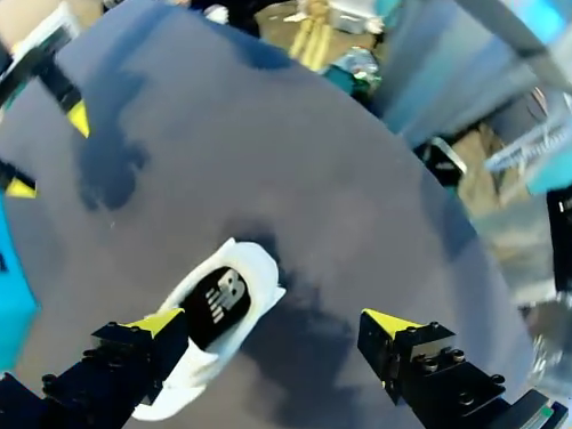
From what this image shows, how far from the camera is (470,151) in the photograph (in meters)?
1.31

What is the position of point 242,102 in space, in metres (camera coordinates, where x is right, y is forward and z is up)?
(-0.064, 0.336, 0.172)

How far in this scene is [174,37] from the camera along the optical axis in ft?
1.19

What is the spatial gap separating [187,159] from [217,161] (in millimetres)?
43

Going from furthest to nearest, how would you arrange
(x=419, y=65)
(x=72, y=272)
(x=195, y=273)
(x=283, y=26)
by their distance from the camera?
(x=283, y=26) → (x=419, y=65) → (x=72, y=272) → (x=195, y=273)

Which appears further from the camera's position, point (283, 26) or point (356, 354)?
point (283, 26)

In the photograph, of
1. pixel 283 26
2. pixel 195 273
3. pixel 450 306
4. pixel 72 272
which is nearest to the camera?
pixel 195 273

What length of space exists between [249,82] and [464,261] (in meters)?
0.46

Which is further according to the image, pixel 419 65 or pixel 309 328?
pixel 419 65

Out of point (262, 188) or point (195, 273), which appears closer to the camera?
point (195, 273)

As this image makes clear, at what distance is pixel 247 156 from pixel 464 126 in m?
0.69

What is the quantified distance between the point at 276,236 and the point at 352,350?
184 millimetres

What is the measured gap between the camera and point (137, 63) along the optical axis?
34.2 cm

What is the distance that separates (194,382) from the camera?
166 millimetres

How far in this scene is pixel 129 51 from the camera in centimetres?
34.9

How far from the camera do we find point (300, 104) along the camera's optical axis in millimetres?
343

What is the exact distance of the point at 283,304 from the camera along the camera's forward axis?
0.923 ft

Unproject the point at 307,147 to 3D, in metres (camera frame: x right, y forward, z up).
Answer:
(0.031, 0.328, 0.093)

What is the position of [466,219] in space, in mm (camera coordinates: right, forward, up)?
(313, 333, -6)

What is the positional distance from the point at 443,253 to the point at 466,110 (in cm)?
45.1

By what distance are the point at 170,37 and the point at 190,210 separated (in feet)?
1.30

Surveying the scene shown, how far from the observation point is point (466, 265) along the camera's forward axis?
317mm

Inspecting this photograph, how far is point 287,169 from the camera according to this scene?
1.045ft
